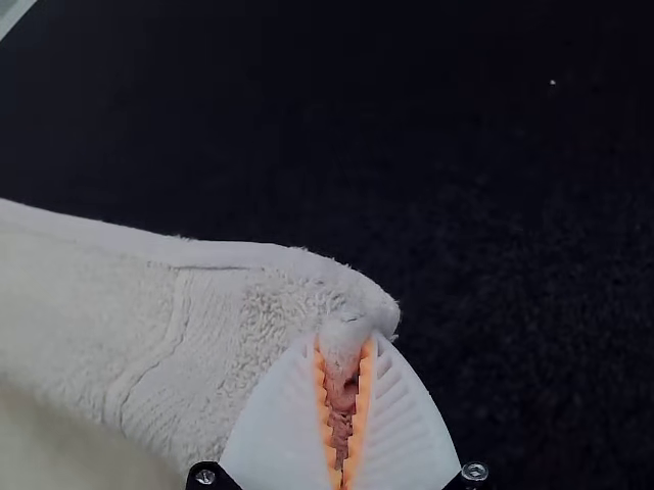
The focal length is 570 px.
[INFO] the spot at x=421, y=33 distance from lens (inches): 12
[INFO] sensor-to-spot at x=391, y=65 distance (inches): 11
[INFO] the spot at x=39, y=138 ↔ the spot at x=612, y=92 distance (inches): 16
[INFO] distance camera to the spot at x=465, y=83 (inches): 10
[INFO] far object the spot at x=158, y=209 vs the spot at x=612, y=92: spot at x=158, y=209
[INFO] the spot at x=158, y=209 / the spot at x=347, y=173 distance (inches): 4
[INFO] the spot at x=347, y=173 camera range (inches): 10
